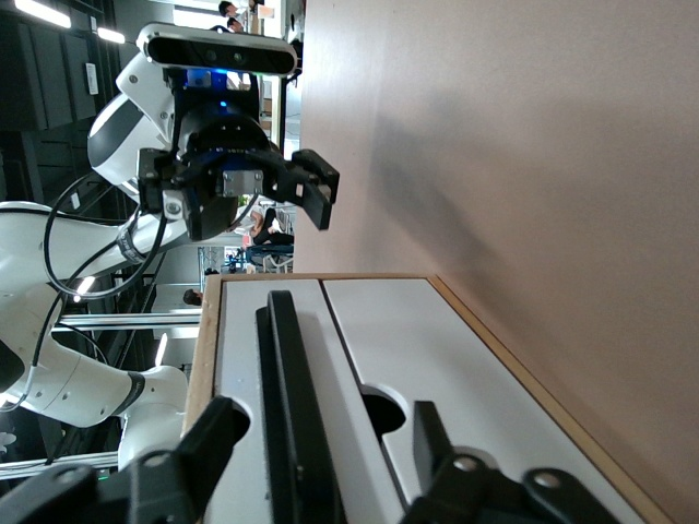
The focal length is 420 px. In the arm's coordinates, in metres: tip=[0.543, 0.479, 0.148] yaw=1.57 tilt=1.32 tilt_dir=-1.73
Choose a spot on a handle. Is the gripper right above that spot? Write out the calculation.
Handle: at (291, 415)
Spot straight below the gripper: (623, 386)
Error right in the image ≈ -0.010 m
Error up in the image ≈ -0.001 m
Image right, in the arm's axes = (cos(yaw), sin(yaw)) = (cos(1.57), sin(1.57)) = (0.001, 1.000)
Image up, in the arm's axes = (-sin(yaw), cos(yaw)) = (-1.000, 0.001)
Move = error right × image right + error up × image up = -0.010 × (0.001, 1.000) + (-0.001) × (-1.000, 0.001) = (0.001, -0.010) m
Target = tip + move = (0.543, 0.479) + (0.001, -0.010) = (0.544, 0.469) m
Length of the move = √(0.001² + (-0.010)²) = 0.010 m
Lined up (within 0.02 m)? 0.010 < 0.02, so yes
